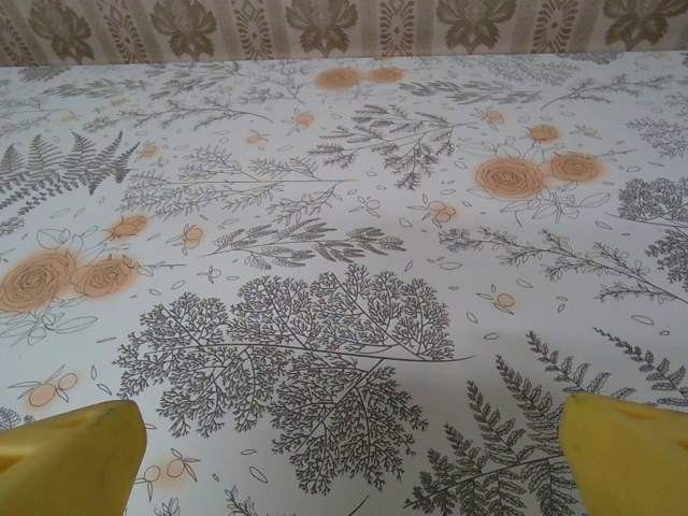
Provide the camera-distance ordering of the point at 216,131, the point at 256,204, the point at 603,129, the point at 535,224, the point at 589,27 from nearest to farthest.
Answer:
the point at 535,224, the point at 256,204, the point at 603,129, the point at 216,131, the point at 589,27

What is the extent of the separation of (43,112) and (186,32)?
157 mm

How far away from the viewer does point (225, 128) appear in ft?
1.06

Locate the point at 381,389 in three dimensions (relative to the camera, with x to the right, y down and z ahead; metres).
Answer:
(0.014, 0.055, 0.176)

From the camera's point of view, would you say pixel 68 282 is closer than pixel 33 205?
Yes

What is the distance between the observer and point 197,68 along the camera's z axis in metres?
0.40

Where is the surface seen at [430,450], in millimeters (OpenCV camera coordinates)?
(32, 73, 158)

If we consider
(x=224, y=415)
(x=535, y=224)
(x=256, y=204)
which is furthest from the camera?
(x=256, y=204)

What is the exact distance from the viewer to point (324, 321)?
0.20 meters

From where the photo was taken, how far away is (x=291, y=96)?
347 millimetres

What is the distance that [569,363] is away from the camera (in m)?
0.18

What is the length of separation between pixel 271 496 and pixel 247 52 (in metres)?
0.42

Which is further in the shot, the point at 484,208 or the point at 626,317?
the point at 484,208

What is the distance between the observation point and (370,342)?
191 mm

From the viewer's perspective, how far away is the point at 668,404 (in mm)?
161

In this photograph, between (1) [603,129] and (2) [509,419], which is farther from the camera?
(1) [603,129]

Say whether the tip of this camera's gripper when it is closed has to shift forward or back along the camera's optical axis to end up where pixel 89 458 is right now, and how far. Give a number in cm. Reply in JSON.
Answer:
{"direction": "back", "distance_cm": 1.7}

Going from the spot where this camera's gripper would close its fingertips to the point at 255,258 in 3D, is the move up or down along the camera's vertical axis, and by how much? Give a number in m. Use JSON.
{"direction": "up", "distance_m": 0.035}

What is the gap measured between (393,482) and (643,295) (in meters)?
0.14

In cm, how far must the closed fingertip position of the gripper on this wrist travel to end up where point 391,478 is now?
7.7

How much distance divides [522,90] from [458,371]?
0.807 ft

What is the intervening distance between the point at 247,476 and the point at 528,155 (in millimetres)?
243

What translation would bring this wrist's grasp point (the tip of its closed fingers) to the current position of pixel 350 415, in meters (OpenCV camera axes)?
(0.000, 0.028, 0.076)

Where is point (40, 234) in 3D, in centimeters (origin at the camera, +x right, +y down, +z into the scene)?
(-19.1, -1.4, 25.9)

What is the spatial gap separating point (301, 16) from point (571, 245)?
33.2 cm

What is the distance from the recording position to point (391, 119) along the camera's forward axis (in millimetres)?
310

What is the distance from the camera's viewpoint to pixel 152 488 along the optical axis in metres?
0.16
